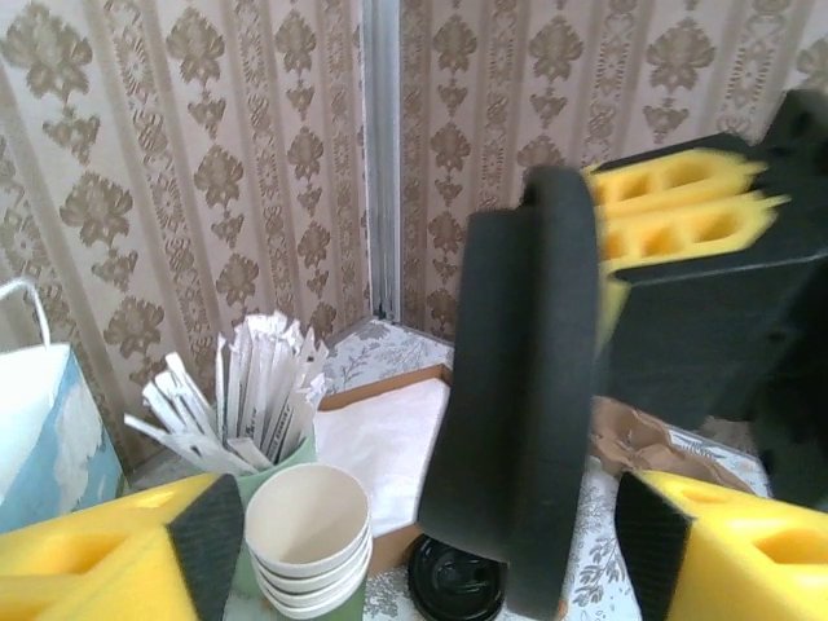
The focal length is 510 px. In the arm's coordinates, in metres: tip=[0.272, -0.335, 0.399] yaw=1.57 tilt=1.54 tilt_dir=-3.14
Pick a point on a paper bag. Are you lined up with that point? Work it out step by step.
Paper bag: at (58, 462)
Where the gripper would land, going straight down: (428, 495)
Error right in the picture ~ -0.204 m
Error up in the picture ~ 0.141 m
Picture right, in the arm's axes = (cos(yaw), sin(yaw)) = (cos(1.57), sin(1.57)) = (0.001, 1.000)
Picture up, in the arm's axes = (-sin(yaw), cos(yaw)) = (-1.000, 0.001)
Move = error right * picture right + error up * picture up = -0.204 * (0.001, 1.000) + 0.141 * (-1.000, 0.001) = (-0.141, -0.204) m
Target = tip + move = (0.272, -0.335) + (-0.141, -0.204) = (0.131, -0.539) m
Length of the move = sqrt((-0.141)**2 + (-0.204)**2) = 0.248 m
Lined up (within 0.02 m)? 0.248 >= 0.02, so no
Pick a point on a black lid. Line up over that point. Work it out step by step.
Black lid: at (456, 585)
Where the gripper would land, going straight down: (428, 495)
Error right in the picture ~ 0.032 m
Error up in the picture ~ 0.217 m (measured in the arm's xy plane; from this camera angle, the point appears below the landing spot)
Picture right, in the arm's axes = (cos(yaw), sin(yaw)) = (cos(1.57), sin(1.57)) = (0.001, 1.000)
Picture up, in the arm's axes = (-sin(yaw), cos(yaw)) = (-1.000, 0.001)
Move = error right * picture right + error up * picture up = 0.032 * (0.001, 1.000) + 0.217 * (-1.000, 0.001) = (-0.217, 0.032) m
Target = tip + move = (0.272, -0.335) + (-0.217, 0.032) = (0.055, -0.303) m
Length of the move = sqrt((-0.217)**2 + 0.032**2) = 0.219 m
Lined up to begin with (within 0.02 m)? 0.219 >= 0.02, so no
